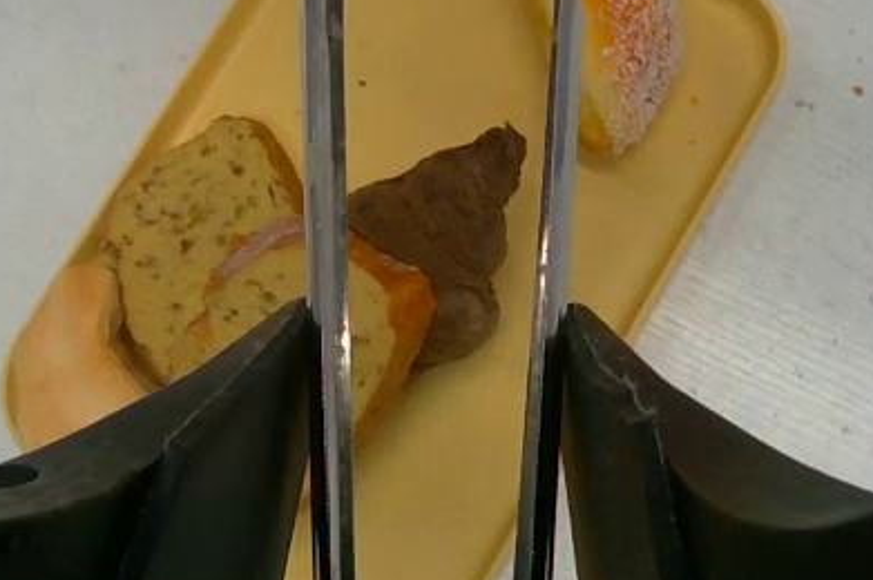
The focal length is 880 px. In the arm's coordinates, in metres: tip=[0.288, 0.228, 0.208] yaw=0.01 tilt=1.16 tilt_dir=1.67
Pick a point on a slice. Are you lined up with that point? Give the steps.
Slice: pixel (208, 192)
Where the gripper would land if lowered straight down: (564, 401)
Gap right in the image ~ -0.137 m
Gap up in the image ~ 0.080 m
Image right, in the arm's axes = (cos(yaw), sin(yaw)) = (cos(0.01), sin(0.01)) = (1.000, 0.010)
Image up, in the arm's axes = (-sin(yaw), cos(yaw)) = (-0.010, 1.000)
Move = gap right * image right + gap up * image up = -0.137 * (1.000, 0.010) + 0.080 * (-0.010, 1.000) = (-0.138, 0.079) m
Target = tip + move = (0.288, 0.228) + (-0.138, 0.079) = (0.150, 0.307) m
Distance to move = sqrt((-0.138)**2 + 0.079**2) = 0.159 m
Lined up (within 0.02 m)? 0.159 >= 0.02, so no
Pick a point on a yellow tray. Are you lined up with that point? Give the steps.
Yellow tray: pixel (445, 52)
Where the gripper would land if lowered straight down: (564, 401)
Gap right in the image ~ -0.046 m
Gap up in the image ~ 0.144 m
Image right, in the arm's axes = (cos(yaw), sin(yaw)) = (cos(0.01), sin(0.01)) = (1.000, 0.010)
Image up, in the arm's axes = (-sin(yaw), cos(yaw)) = (-0.010, 1.000)
Move = gap right * image right + gap up * image up = -0.046 * (1.000, 0.010) + 0.144 * (-0.010, 1.000) = (-0.047, 0.144) m
Target = tip + move = (0.288, 0.228) + (-0.047, 0.144) = (0.241, 0.372) m
Distance to move = sqrt((-0.047)**2 + 0.144**2) = 0.151 m
Lined up (within 0.02 m)? 0.151 >= 0.02, so no
